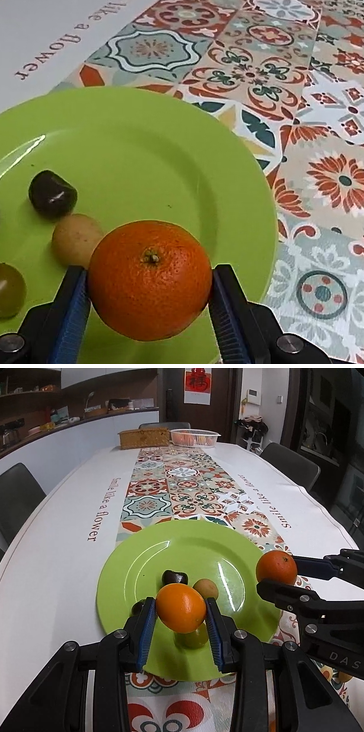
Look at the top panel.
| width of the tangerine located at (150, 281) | 4 cm. |
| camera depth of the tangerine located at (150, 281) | 10 cm. |
